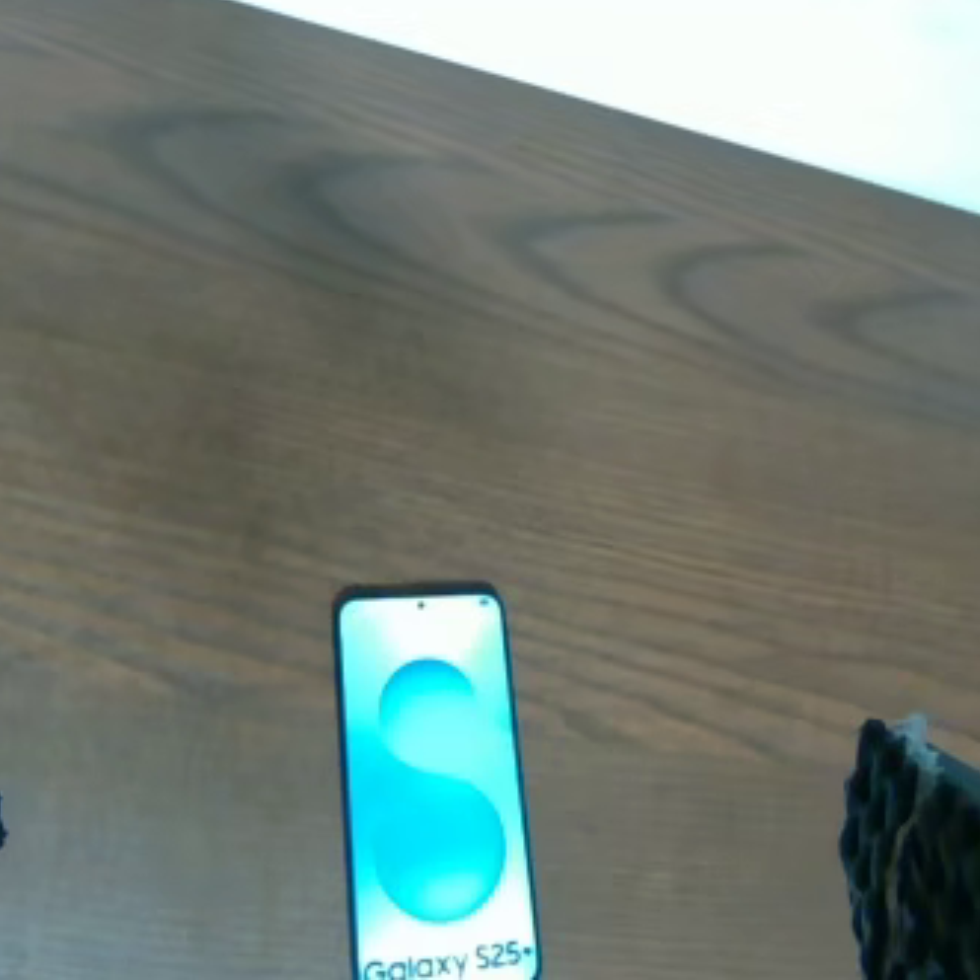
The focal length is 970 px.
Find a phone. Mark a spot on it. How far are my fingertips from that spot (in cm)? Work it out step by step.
Where the fingertips would meet: at (421, 788), depth ≈ 9.5 cm
Phone: at (439, 874), depth ≈ 38.0 cm
Forward = object depth − fingertip depth = 38.0 − 9.5 = 28.5 cm
Right of the fingertips ≈ 0.4 cm
Down from the fingertips ≈ 13.5 cm
Total distance = √(forward² + right² + down²) = √(28.5² + 0.4² + 13.5²) = 31.5 cm
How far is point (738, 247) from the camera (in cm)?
54.5
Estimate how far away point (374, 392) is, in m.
0.45
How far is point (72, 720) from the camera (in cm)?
36.7
